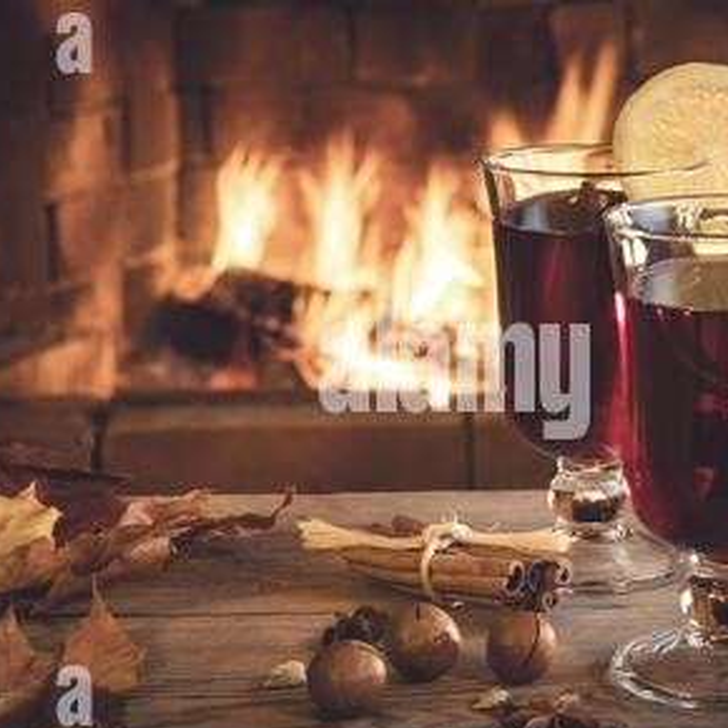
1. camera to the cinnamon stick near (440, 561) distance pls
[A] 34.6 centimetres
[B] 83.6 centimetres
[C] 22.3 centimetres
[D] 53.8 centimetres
B
